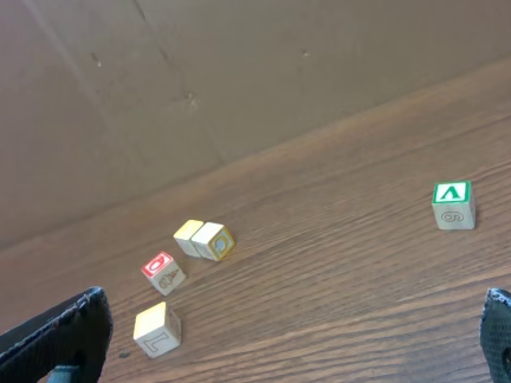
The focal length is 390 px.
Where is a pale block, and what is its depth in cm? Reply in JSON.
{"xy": [159, 323], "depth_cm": 33.9}
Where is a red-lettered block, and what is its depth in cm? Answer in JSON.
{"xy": [161, 270], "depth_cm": 41.1}
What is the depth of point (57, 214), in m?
0.708
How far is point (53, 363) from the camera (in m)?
0.074
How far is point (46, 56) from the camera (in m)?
0.569
